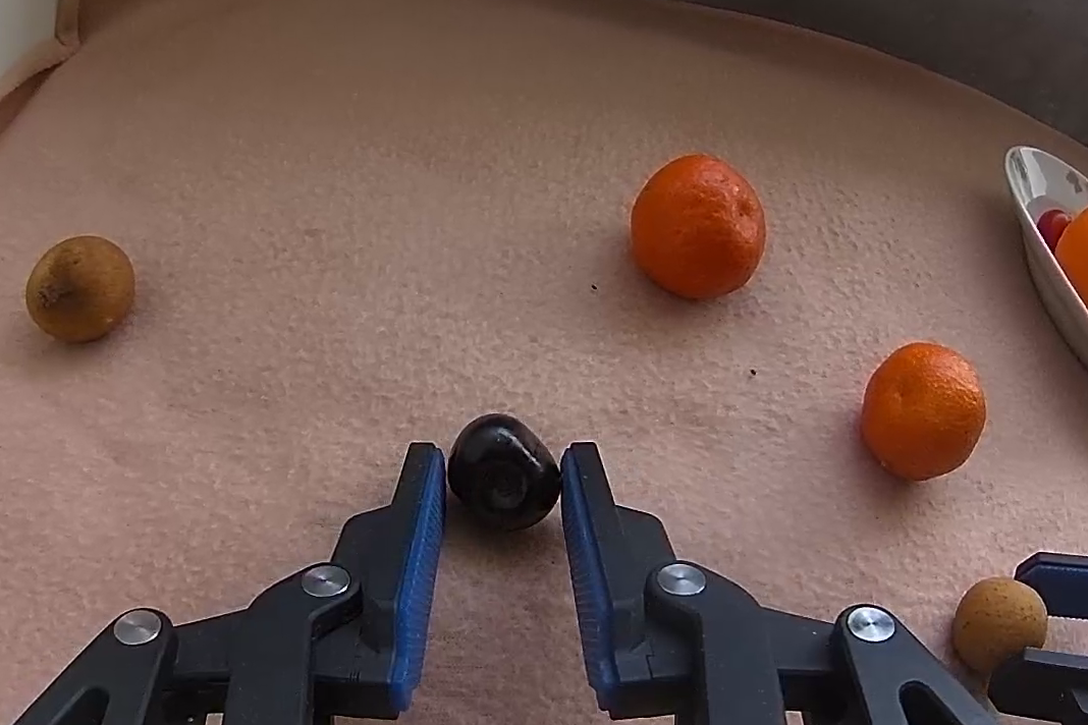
Prompt: Could you work out how the brownish-yellow small fruit at <80, 289> must move to reach the small dark glossy round fruit at <501, 472>, in terms of the camera's left/right, up/down and forward/back? (Unit: centimetres) Positive means right and down and forward. Answer in JSON.
Response: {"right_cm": 10.2, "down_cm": 3.6, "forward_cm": -0.9}

Prompt: Would the small dark glossy round fruit at <501, 472> be too wide for fingers opened to 1 centimeter? Answer in JSON.
Response: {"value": true}

